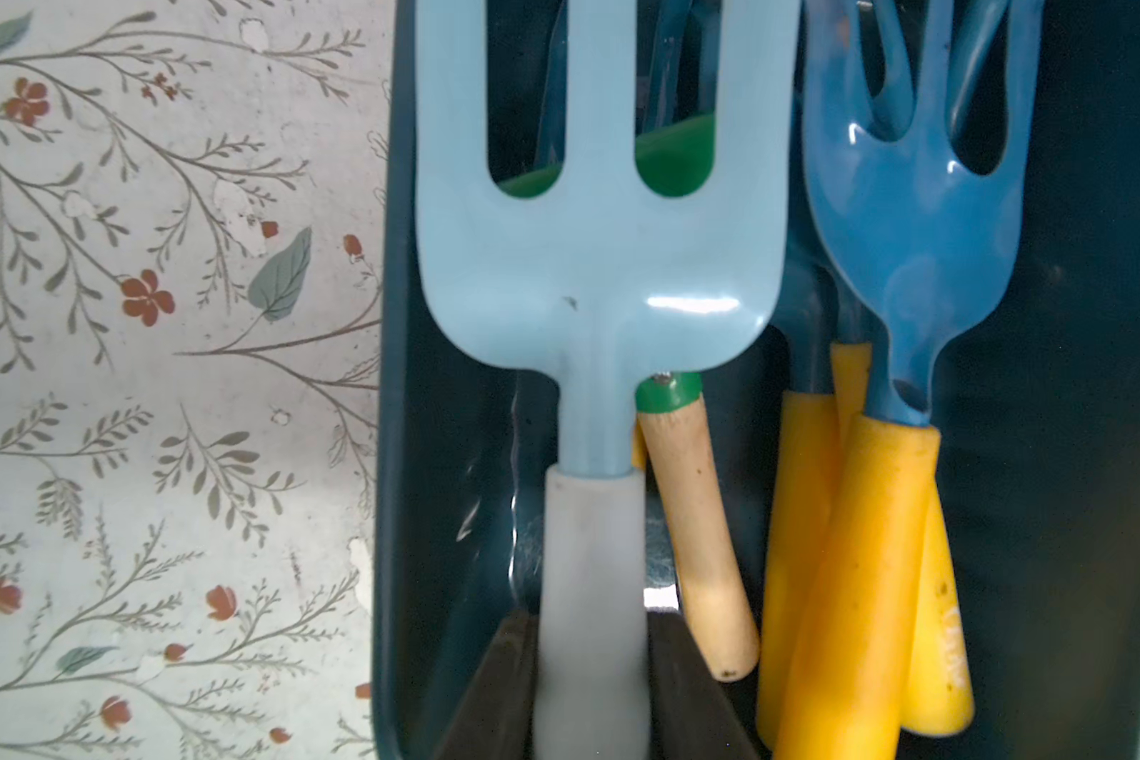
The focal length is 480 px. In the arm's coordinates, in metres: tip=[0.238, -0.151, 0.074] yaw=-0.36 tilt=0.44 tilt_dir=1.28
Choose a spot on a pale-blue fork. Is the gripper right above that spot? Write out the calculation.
Pale-blue fork: at (598, 257)
Going straight down, the gripper lands at: (605, 641)
Gap right in the image ≈ 0.000 m
Gap up in the image ≈ 0.068 m
Image right, in the arm's axes = (cos(yaw), sin(yaw)) = (cos(-0.36), sin(-0.36)) = (0.936, -0.352)
Image up, in the arm's axes = (-sin(yaw), cos(yaw)) = (0.352, 0.936)
Move = gap right × image right + gap up × image up = 0.000 × (0.936, -0.352) + 0.068 × (0.352, 0.936) = (0.024, 0.064) m
Goal = tip + move = (0.238, -0.151) + (0.024, 0.064) = (0.262, -0.087) m
Length of the move = √(0.024² + 0.064²) = 0.068 m
Lined up (within 0.02 m)? 0.068 ≥ 0.02, so no
